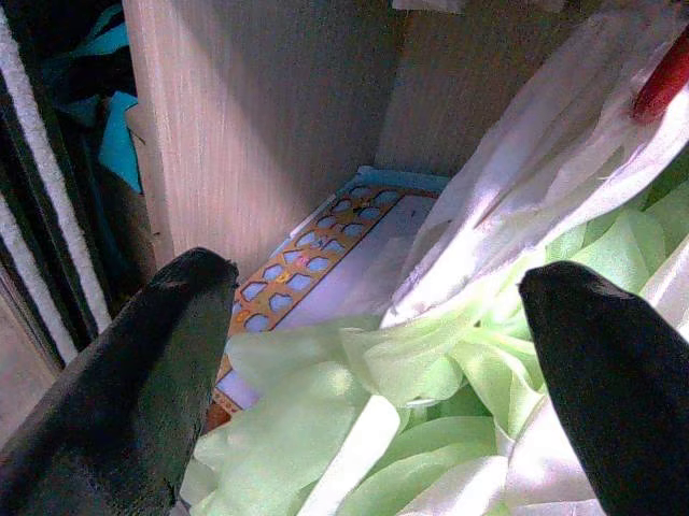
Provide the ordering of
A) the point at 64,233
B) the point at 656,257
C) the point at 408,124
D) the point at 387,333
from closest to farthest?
the point at 656,257 < the point at 387,333 < the point at 64,233 < the point at 408,124

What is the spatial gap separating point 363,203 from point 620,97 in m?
0.467

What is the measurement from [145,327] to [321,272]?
430 millimetres

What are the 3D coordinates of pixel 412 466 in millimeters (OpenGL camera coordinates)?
(33, -102, -209)

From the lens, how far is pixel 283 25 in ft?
1.299

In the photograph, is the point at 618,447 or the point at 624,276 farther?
the point at 624,276

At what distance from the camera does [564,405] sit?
3.34 inches

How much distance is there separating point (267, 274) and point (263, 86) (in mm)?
214

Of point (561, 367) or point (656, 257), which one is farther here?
point (656, 257)

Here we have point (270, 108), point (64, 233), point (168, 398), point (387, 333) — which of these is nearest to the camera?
point (168, 398)

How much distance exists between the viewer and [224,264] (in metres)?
0.097

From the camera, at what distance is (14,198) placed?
280 mm

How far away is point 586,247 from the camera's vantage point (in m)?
0.143

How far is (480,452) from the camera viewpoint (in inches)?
7.11

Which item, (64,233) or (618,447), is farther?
(64,233)

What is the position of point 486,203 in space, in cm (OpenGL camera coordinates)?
(5.1, 1.8, -15.8)

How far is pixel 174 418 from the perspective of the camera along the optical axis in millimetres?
70

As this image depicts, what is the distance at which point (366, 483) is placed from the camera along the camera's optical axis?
23.2cm

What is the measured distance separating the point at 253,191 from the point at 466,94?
0.280 m

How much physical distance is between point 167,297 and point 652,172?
11.8cm

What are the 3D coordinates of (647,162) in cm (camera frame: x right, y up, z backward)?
(7.6, 2.3, -10.8)

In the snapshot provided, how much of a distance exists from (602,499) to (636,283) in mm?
85

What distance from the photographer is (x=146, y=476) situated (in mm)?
62
